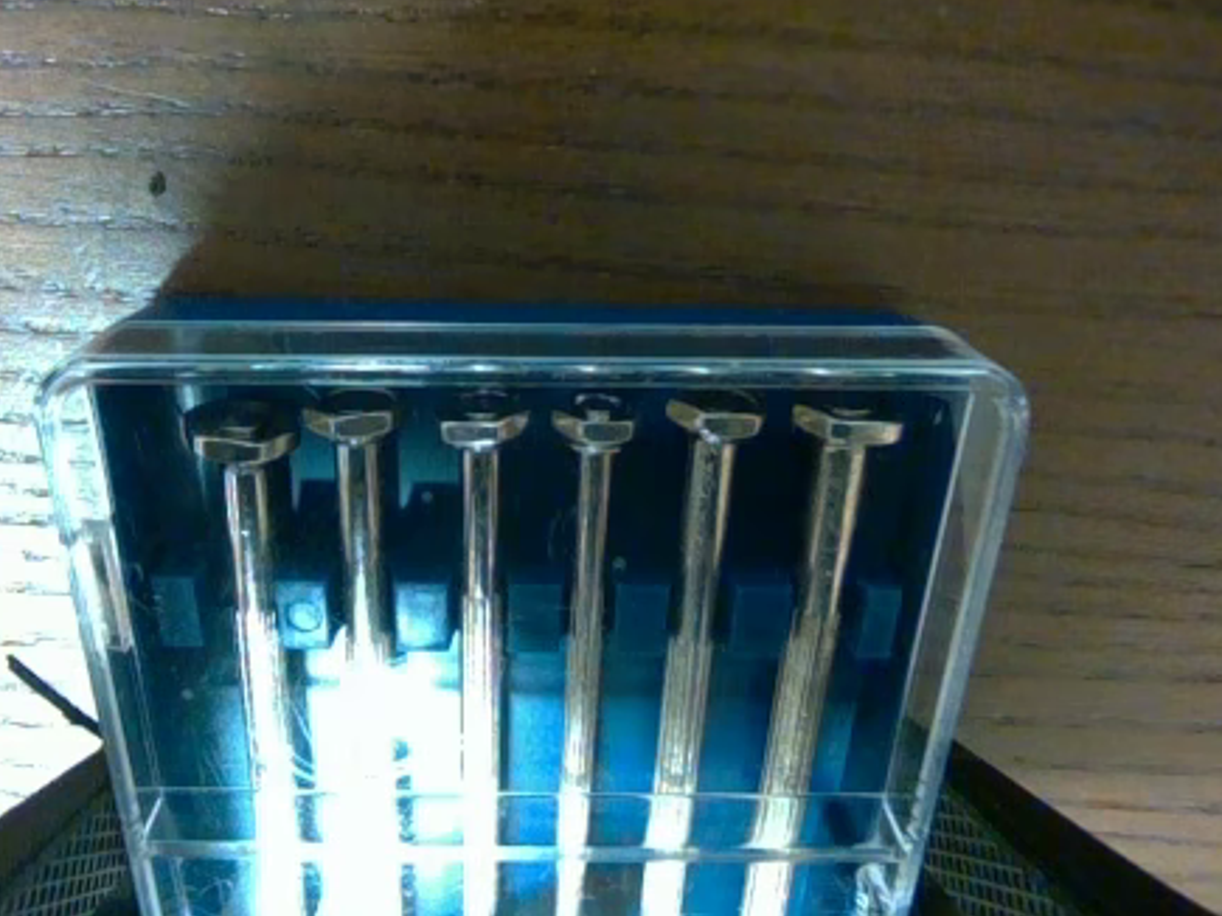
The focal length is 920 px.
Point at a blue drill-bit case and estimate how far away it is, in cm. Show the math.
Pixel: (198, 352)
Opposite edges: (85, 635), (976, 635)
Span in the image = 976 − 85 = 891 px
Real span ≈ 6.8 cm
Distance from the camera = focal length × real span ÷ span in the image = 920 × 6.8 ÷ 891 = 7.0 cm
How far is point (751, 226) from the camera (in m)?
0.08
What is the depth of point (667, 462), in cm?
6.7
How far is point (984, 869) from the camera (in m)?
0.07
